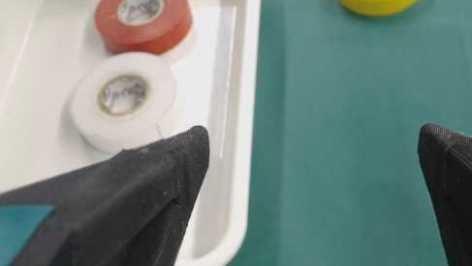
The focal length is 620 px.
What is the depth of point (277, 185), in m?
0.410
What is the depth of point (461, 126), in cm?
42.3
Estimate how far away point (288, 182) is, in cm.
41.2
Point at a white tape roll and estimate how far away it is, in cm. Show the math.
Location: (123, 101)
Opposite edges: (73, 119), (176, 84)
Size in pixels = sqrt((176 - 73)^2 + (119 - 84)^2) = 109 px
Real size: about 7.6 cm
Distance from the camera = focal length * real size / size in pixels = 620 * 7.6 / 109 = 43.2 cm
